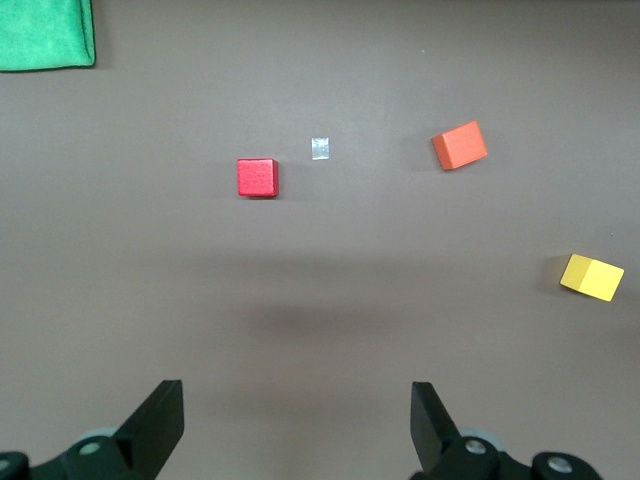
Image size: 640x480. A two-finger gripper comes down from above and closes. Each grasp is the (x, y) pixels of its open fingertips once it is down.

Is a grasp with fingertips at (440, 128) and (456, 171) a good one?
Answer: Yes

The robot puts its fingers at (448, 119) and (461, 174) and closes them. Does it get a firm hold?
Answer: Yes

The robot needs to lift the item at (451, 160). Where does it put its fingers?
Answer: [[431, 160], [481, 130]]

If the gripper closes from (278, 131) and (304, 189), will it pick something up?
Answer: No

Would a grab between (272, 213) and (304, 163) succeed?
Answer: No

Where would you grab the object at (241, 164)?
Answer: [[234, 177], [284, 178]]

